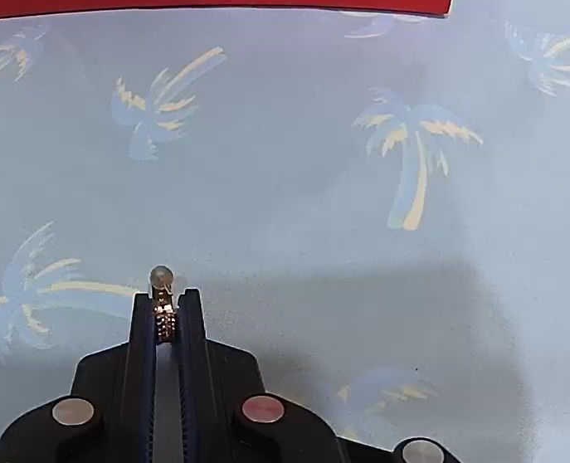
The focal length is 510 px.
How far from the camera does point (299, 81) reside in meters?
0.178

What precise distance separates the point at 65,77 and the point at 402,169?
13.2 cm

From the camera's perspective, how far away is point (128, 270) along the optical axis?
0.137 m

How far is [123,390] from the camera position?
0.267 feet

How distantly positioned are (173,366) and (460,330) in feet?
0.242

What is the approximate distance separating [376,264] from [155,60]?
115 millimetres

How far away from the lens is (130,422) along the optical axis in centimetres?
7.5

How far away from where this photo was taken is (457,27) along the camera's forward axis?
193 mm

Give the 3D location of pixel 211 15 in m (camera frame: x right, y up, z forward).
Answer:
(-0.028, 0.090, 0.200)

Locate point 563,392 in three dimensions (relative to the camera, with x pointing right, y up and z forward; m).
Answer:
(0.075, -0.043, 0.116)

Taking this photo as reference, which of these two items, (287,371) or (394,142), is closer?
(287,371)

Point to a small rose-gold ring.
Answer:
(163,309)

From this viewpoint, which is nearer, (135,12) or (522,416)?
(522,416)

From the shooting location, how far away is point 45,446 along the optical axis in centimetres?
6.4

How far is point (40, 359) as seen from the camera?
121 mm

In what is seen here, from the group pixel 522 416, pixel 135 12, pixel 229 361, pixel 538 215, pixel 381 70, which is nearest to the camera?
pixel 229 361

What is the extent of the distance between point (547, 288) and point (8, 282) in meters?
0.155

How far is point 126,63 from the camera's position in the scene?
0.609 feet
